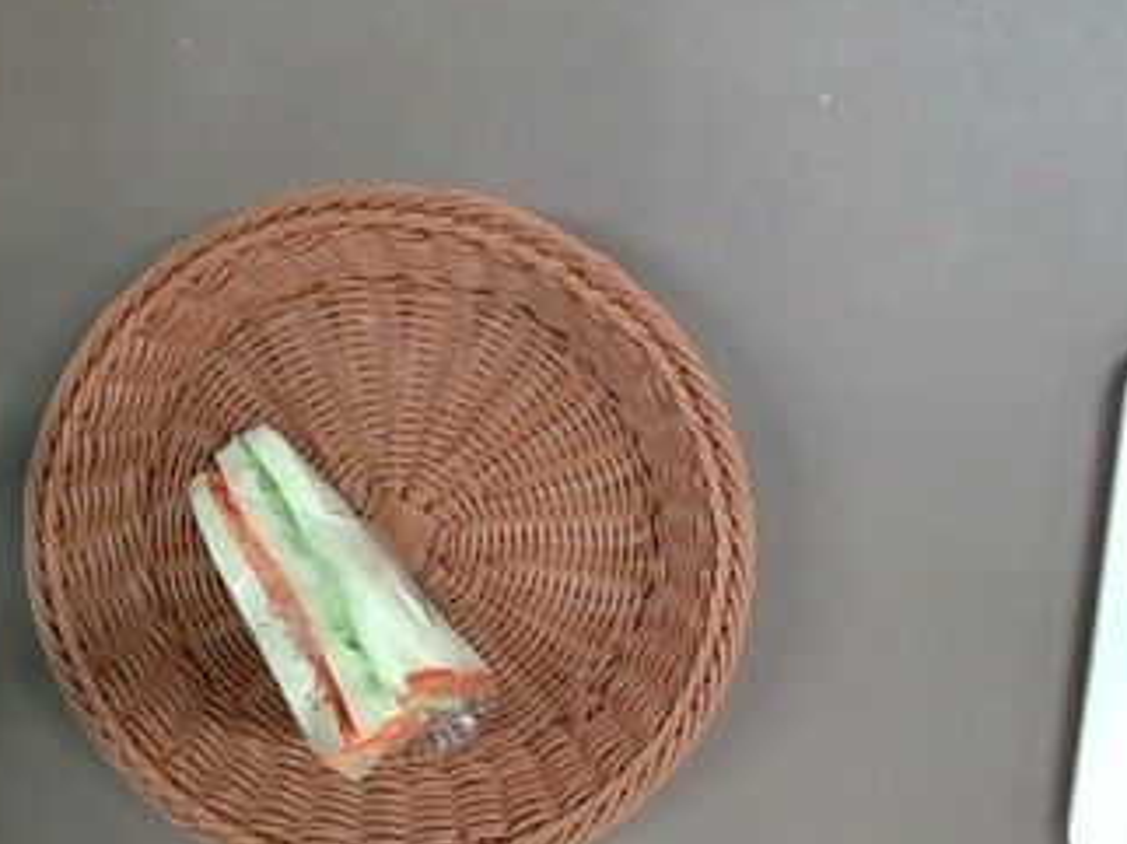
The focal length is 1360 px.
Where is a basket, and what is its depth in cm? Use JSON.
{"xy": [145, 642], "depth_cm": 58.3}
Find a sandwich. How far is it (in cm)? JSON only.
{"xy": [334, 600], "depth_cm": 51.0}
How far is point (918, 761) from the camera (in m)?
0.619
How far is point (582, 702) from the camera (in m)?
0.593
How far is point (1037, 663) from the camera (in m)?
0.611
